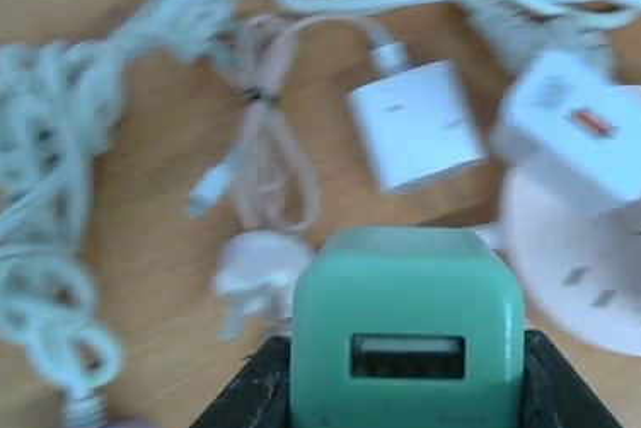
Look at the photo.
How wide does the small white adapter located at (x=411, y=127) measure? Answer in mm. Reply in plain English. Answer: The estimated width of the small white adapter located at (x=411, y=127) is 42 millimetres.
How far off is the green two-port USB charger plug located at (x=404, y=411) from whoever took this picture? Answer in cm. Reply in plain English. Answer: Measured from the camera, the green two-port USB charger plug located at (x=404, y=411) is 7.5 centimetres away.
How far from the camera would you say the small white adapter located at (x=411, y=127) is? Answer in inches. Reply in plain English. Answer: In this image, the depth of the small white adapter located at (x=411, y=127) is roughly 10.1 inches.
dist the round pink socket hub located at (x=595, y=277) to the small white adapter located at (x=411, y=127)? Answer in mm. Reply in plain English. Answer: Measured in 3D, the distance from the round pink socket hub located at (x=595, y=277) to the small white adapter located at (x=411, y=127) is 87 millimetres.
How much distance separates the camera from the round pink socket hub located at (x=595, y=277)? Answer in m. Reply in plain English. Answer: Relative to the camera, the round pink socket hub located at (x=595, y=277) sits at a depth of 0.241 metres.
